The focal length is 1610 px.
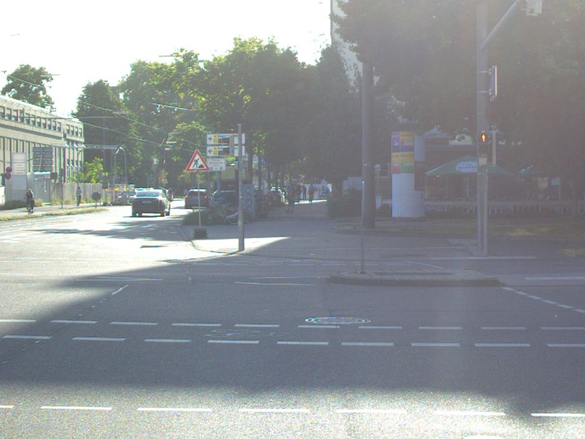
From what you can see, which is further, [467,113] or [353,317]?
[467,113]

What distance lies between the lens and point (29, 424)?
10774mm

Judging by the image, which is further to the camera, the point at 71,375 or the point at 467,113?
the point at 467,113

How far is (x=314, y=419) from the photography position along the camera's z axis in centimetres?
1105

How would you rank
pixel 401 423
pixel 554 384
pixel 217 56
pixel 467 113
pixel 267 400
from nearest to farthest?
pixel 401 423 < pixel 267 400 < pixel 554 384 < pixel 467 113 < pixel 217 56

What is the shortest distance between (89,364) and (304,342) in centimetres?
284

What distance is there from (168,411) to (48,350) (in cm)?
427

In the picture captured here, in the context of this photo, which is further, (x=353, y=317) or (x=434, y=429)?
(x=353, y=317)

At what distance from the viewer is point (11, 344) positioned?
16.1 metres

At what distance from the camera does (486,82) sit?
4503cm

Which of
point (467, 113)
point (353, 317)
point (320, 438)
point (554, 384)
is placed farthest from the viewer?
point (467, 113)

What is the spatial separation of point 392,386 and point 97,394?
94.9 inches

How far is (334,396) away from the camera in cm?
1246

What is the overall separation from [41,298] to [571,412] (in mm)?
11503

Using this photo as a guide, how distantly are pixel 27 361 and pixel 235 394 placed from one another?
2.87m

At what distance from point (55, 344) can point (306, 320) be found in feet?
13.2

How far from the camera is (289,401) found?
476 inches

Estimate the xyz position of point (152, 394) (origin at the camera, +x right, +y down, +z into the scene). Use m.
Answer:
(-1.08, 1.34, 12.42)

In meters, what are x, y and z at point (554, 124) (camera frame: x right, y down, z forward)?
(7.65, -2.76, 46.72)

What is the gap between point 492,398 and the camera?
12.4 meters

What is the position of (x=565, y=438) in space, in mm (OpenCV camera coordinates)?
(1778, 1419, 10415)

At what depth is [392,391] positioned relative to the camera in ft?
41.9

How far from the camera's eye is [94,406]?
1174 cm
